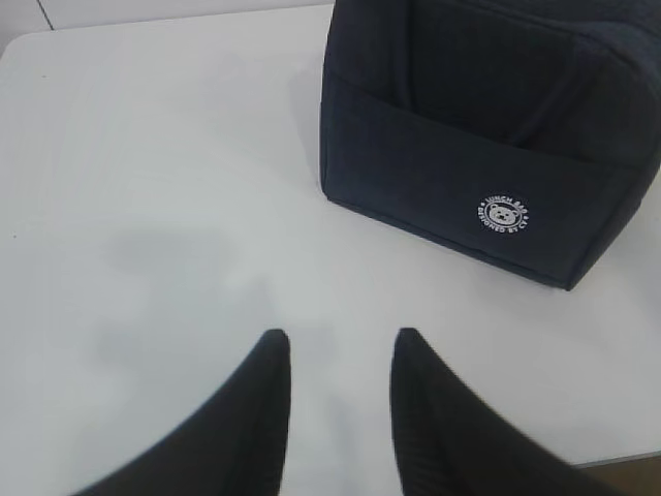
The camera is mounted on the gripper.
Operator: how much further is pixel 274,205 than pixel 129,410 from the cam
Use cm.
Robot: 9.7
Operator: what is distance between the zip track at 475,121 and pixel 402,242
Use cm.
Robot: zip track not visible
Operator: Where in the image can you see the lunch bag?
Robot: 496,124
